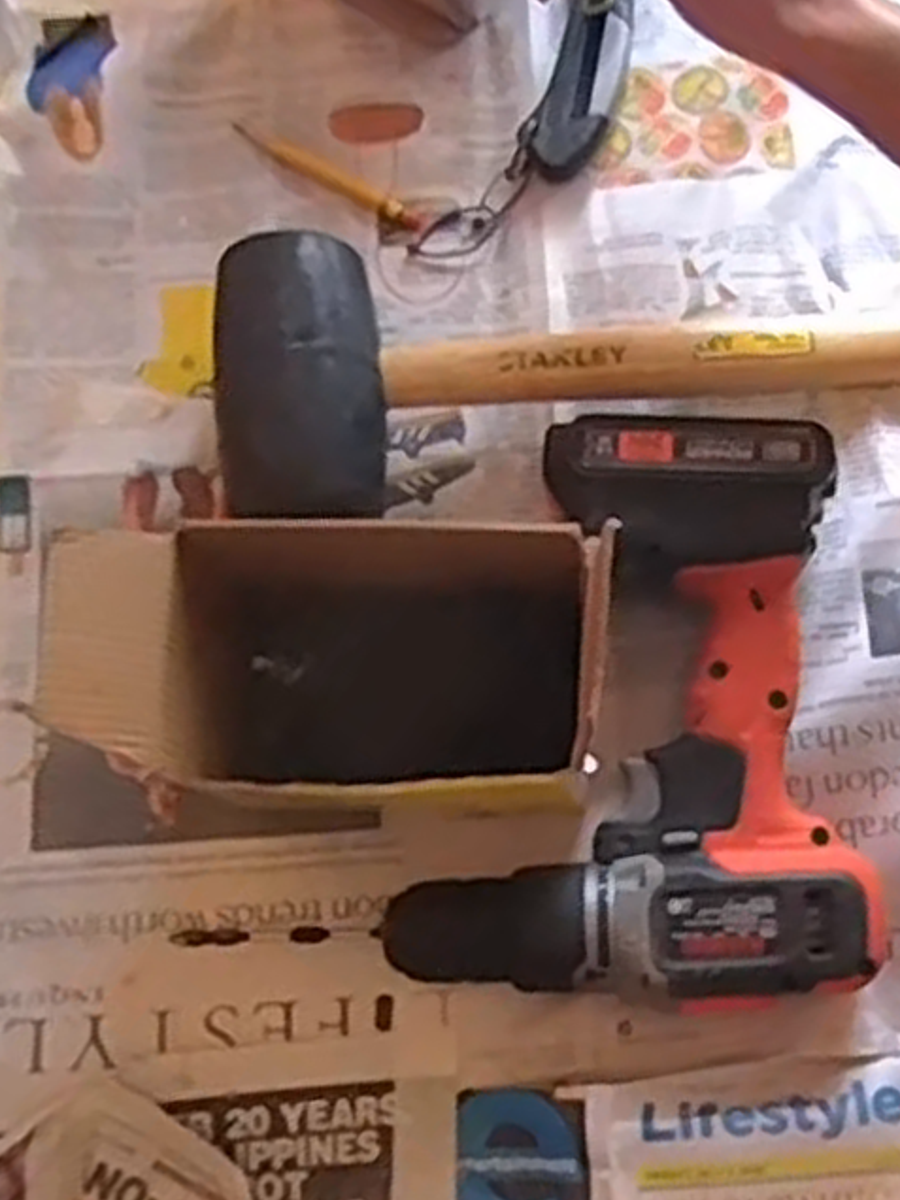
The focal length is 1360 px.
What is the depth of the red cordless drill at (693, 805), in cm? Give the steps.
Opposite edges: (629, 414), (629, 996)
Physical size: about 23.0 cm
Size in the image = 996 - 414 = 582 px
Distance from the camera = focal length * physical size / size in the image = 1360 * 23.0 / 582 = 53.7 cm
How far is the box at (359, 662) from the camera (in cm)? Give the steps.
Opposite edges: (37, 659), (604, 670)
Physical size: about 21.6 cm
Size in the image = sqrt((604 - 37)^2 + (670 - 659)^2) = 567 px
Distance from the camera = focal length * physical size / size in the image = 1360 * 21.6 / 567 = 51.8 cm
